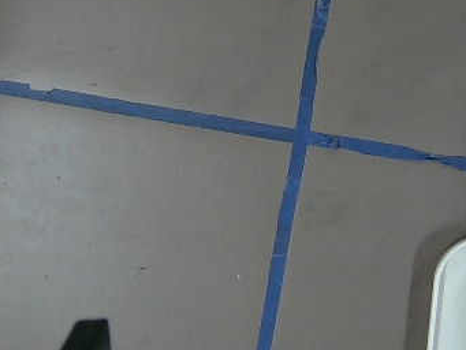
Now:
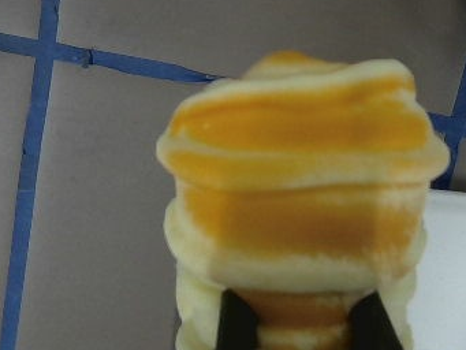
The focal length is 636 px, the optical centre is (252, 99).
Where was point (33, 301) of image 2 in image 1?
out of view
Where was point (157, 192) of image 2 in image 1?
[388, 256]
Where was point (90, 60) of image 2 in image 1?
[337, 144]
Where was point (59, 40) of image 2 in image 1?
[312, 128]
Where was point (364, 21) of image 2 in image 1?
out of view
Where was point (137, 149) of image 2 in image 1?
[372, 218]
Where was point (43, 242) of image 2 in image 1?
[291, 301]
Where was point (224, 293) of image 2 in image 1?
moved
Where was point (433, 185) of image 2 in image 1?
out of view
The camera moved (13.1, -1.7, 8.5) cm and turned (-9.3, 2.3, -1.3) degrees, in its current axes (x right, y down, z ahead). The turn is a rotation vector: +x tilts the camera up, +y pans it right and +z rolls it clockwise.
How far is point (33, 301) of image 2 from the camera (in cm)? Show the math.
In image 1: out of view, so can't triangulate
Depth by eye ≈ 38.8 cm
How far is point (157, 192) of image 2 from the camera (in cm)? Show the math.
In image 1: (388, 256)
Lens distortion: small
With the camera's turn undone = (388, 256) rotated by (9.3, -2.3, 1.3) degrees = (356, 152)
Shift in x = 356 − 157 = 199 px
Pixels from centre = 356 − 252 = 104 px
Depth = (focal length × move right − pixels from centre × move ahead) / shift = (636 × 13.1 − 104 × 8.5) / 199 = (8331.6 − 884) / 199 = 7447.6 / 199 = 37.4 cm
